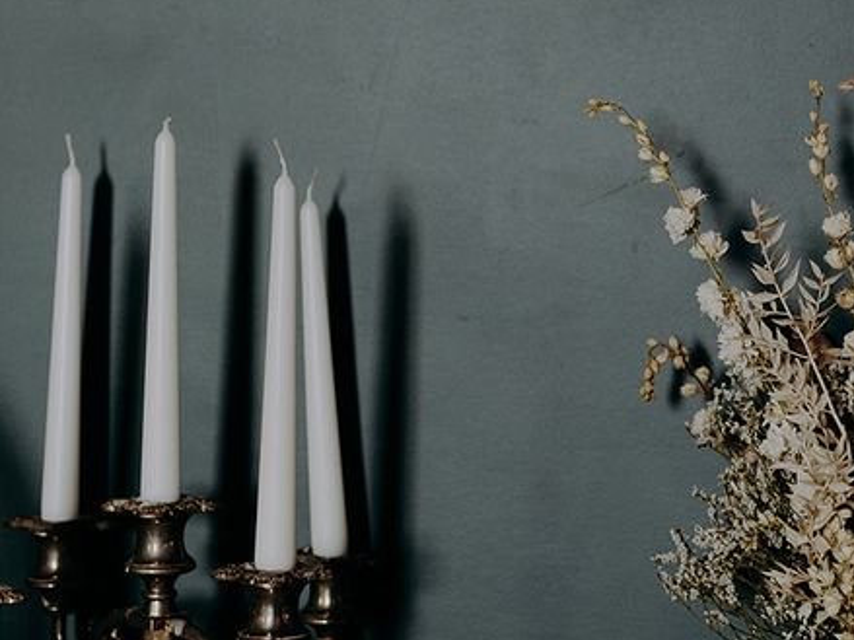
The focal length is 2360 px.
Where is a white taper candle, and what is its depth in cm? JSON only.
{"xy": [279, 390], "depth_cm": 127.0}
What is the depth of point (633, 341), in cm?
135.9
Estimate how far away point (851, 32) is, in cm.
132.0
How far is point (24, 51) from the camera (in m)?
1.378
